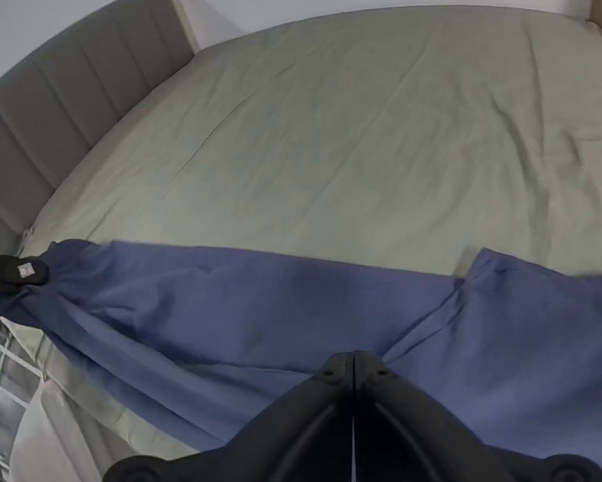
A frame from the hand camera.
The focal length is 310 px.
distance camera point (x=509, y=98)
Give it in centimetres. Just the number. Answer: 32.4
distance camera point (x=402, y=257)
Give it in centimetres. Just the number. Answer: 24.2
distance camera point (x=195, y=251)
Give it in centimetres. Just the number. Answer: 32.0
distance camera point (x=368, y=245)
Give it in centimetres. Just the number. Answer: 26.0
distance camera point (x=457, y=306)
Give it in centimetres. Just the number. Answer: 19.3
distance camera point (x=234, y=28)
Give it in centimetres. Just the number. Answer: 100.2
